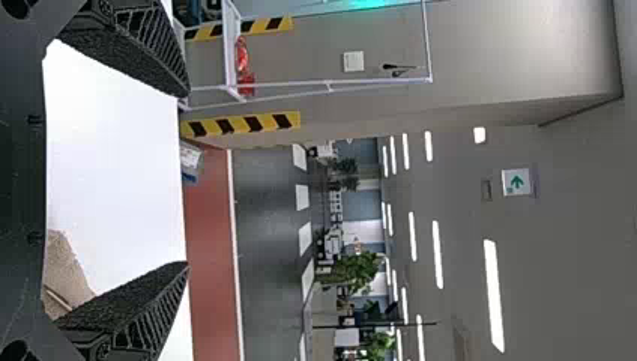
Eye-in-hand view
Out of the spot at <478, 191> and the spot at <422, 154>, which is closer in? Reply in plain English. It looks like the spot at <478, 191> is nearer.
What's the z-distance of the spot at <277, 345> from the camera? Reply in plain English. It's 4.28 meters away.
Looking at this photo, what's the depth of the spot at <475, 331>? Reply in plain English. Looks like 4.49 meters.
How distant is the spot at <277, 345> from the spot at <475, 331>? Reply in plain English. approx 2.74 meters
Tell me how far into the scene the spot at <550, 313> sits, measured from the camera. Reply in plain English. Depth: 2.73 meters.
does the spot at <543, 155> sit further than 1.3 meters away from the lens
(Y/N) Y
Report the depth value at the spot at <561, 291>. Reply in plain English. The camera is 2.58 meters from the spot at <561, 291>.
